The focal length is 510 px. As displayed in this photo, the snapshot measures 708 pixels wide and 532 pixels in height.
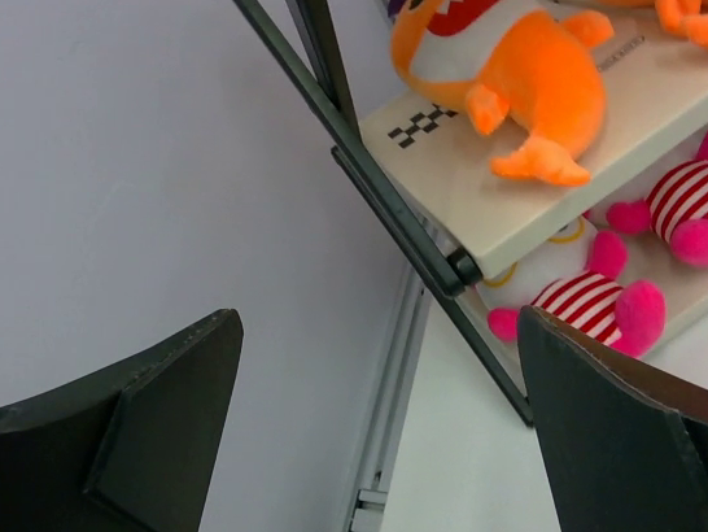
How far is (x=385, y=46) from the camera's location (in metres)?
0.758

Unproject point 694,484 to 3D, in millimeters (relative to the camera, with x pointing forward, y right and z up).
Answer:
(63, 44, -28)

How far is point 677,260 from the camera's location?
1.513 feet

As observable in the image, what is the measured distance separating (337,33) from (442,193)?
1.310 ft

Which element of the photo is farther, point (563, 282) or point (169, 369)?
point (563, 282)

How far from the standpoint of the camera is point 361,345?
2.028 feet

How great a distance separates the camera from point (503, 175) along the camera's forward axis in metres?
0.313

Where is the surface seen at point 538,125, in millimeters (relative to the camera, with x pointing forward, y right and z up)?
(304, 113, 86)

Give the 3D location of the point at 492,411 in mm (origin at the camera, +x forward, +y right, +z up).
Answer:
(486, 133, -141)

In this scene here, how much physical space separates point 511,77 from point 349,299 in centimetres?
34.5

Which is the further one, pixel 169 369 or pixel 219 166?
pixel 219 166

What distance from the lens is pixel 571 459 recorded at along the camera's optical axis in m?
0.106

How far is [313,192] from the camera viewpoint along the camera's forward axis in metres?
0.573

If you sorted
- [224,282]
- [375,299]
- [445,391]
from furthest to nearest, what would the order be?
[375,299]
[445,391]
[224,282]

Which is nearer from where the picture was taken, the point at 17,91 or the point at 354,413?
the point at 17,91

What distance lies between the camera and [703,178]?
1.386 ft

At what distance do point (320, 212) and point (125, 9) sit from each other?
272mm

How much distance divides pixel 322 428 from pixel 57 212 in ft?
1.098

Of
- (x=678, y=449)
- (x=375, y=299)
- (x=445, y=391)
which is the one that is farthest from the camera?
(x=375, y=299)

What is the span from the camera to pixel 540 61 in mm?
316

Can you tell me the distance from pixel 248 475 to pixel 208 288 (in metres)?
0.171

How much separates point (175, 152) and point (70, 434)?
0.389 metres

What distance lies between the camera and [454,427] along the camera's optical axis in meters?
0.496
